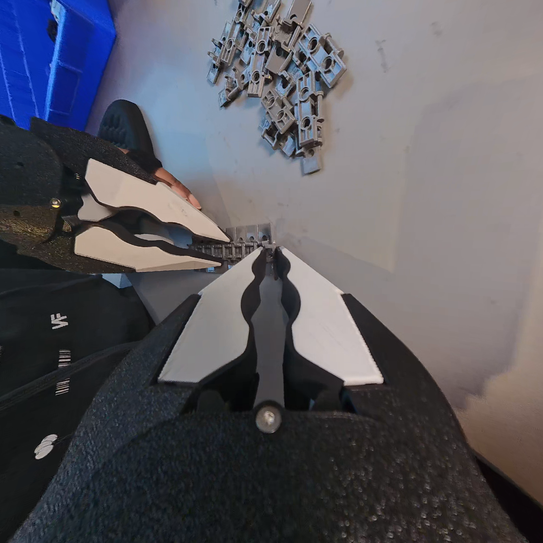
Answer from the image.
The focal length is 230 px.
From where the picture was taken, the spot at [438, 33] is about 10.0 cm away.
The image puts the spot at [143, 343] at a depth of 7.4 cm.
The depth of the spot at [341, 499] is 4.1 cm.
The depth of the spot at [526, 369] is 9.4 cm.
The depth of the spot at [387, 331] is 7.9 cm.
